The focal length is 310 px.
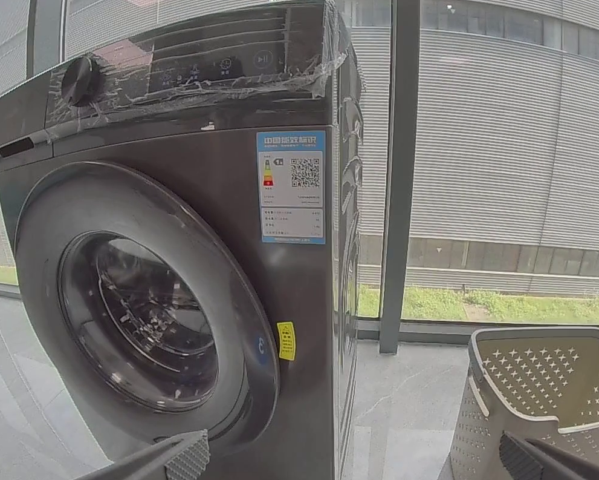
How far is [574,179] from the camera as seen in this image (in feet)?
2.69

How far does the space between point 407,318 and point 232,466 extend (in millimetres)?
845

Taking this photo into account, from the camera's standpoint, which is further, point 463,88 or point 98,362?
point 463,88

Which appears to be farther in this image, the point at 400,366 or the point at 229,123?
the point at 400,366

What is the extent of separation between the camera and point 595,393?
474 millimetres

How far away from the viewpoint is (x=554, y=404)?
0.55 m

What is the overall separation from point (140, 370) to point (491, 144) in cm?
110.0

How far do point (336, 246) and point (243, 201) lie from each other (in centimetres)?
10.4

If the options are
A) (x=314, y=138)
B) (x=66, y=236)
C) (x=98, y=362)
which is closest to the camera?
(x=314, y=138)

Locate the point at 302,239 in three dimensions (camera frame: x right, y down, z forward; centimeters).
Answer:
(0.3, -0.1, 31.7)

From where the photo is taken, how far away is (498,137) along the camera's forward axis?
85.4 centimetres

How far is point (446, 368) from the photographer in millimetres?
921

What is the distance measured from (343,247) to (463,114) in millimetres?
781

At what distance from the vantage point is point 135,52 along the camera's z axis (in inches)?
12.02

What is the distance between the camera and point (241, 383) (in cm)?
40.7

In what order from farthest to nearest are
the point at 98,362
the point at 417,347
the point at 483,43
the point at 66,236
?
the point at 417,347 > the point at 483,43 > the point at 98,362 > the point at 66,236

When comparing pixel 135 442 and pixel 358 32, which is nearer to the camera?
pixel 135 442

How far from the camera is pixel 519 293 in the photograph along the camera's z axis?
991 millimetres

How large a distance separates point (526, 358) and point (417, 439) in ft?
1.14

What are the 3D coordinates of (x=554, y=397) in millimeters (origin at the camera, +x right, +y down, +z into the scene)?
(618, 378, 552)

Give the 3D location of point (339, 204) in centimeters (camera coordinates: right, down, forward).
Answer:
(4.1, -3.7, 32.2)

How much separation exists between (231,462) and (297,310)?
0.36 metres

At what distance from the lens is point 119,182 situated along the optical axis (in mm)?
357
